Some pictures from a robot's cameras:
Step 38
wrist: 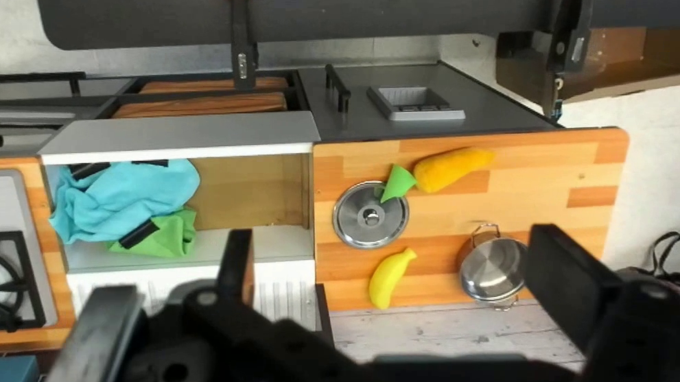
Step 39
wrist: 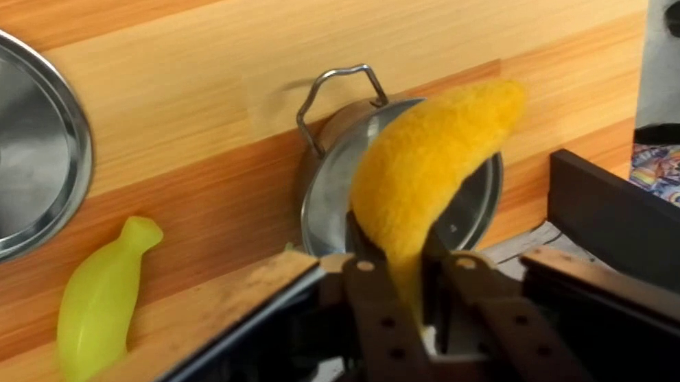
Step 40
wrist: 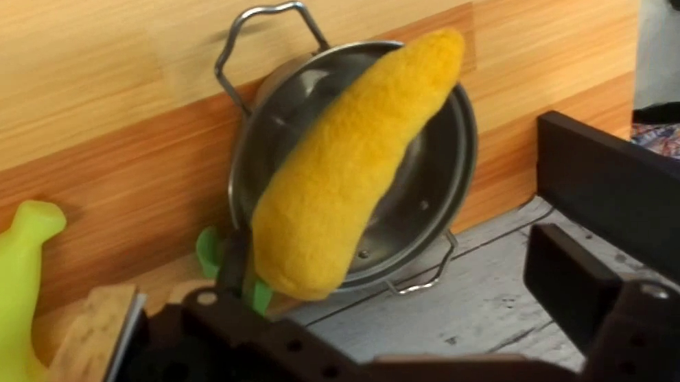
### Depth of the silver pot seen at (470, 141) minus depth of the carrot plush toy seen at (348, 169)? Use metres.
0.049

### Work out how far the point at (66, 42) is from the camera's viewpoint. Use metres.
0.162

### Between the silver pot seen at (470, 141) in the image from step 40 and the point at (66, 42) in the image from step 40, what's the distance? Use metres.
0.154

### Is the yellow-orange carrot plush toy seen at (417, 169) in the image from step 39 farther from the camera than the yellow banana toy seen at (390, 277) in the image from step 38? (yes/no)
No

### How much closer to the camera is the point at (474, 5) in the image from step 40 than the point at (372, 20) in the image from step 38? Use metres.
0.221

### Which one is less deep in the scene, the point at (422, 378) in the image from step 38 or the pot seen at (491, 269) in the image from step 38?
point at (422, 378) in the image from step 38

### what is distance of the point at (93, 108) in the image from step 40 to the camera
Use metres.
0.174

